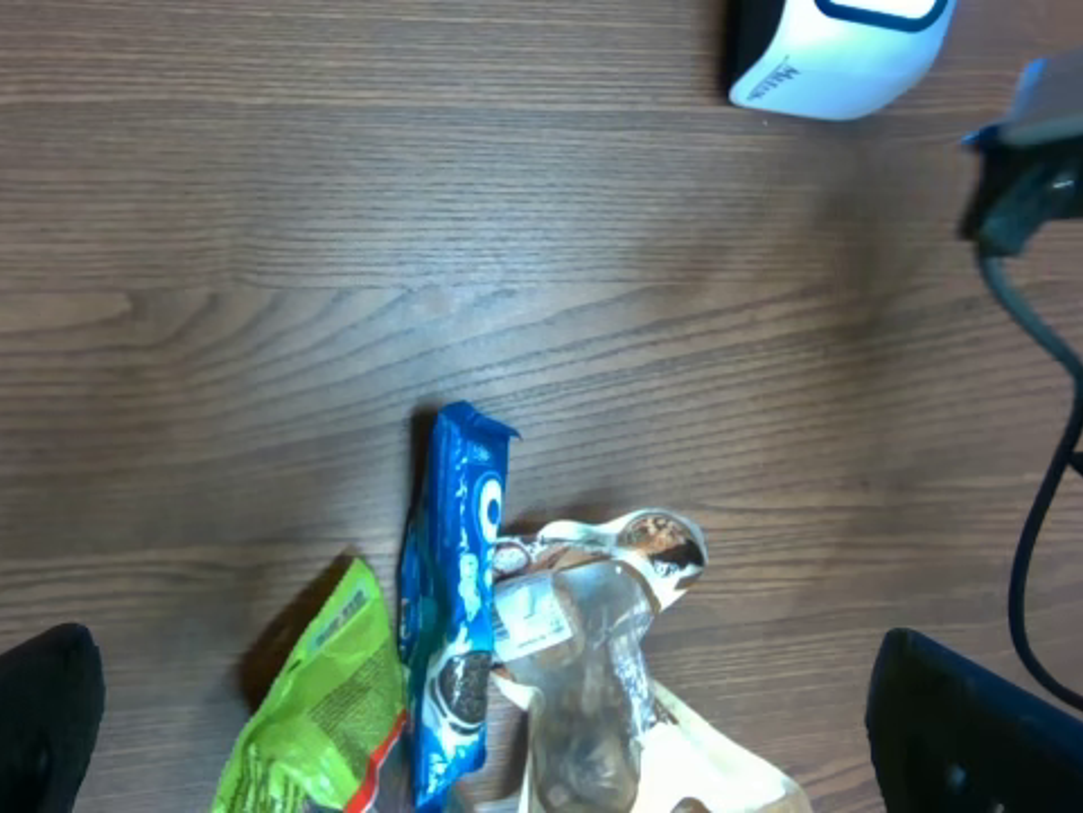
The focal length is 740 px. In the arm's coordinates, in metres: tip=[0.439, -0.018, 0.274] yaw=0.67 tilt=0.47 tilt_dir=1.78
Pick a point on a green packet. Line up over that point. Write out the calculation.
Green packet: at (321, 753)
Going straight down, the gripper lands at: (352, 454)
Error right in the picture ≈ -0.017 m
Error up in the picture ≈ -0.118 m
Picture right, in the arm's axes = (cos(yaw), sin(yaw)) = (cos(0.67), sin(0.67)) = (0.784, 0.621)
Picture up, in the arm's axes = (-sin(yaw), cos(yaw)) = (-0.621, 0.784)
Move = error right × picture right + error up × picture up = -0.017 × (0.784, 0.621) + (-0.118) × (-0.621, 0.784) = (0.060, -0.103) m
Target = tip + move = (0.439, -0.018) + (0.060, -0.103) = (0.499, -0.121) m
Distance to move = √(0.060² + (-0.103)²) = 0.119 m
Lined up before the move (within 0.02 m)? 0.119 ≥ 0.02, so no
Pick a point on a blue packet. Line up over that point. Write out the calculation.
Blue packet: at (445, 574)
Going straight down, the gripper lands at: (352, 454)
Error right in the picture ≈ 0.039 m
Error up in the picture ≈ -0.050 m
Picture right, in the arm's axes = (cos(yaw), sin(yaw)) = (cos(0.67), sin(0.67)) = (0.784, 0.621)
Picture up, in the arm's axes = (-sin(yaw), cos(yaw)) = (-0.621, 0.784)
Move = error right × picture right + error up × picture up = 0.039 × (0.784, 0.621) + (-0.050) × (-0.621, 0.784) = (0.062, -0.015) m
Target = tip + move = (0.439, -0.018) + (0.062, -0.015) = (0.501, -0.033) m
Distance to move = √(0.062² + (-0.015)²) = 0.064 m
Lined up before the move (within 0.02 m)? 0.064 ≥ 0.02, so no
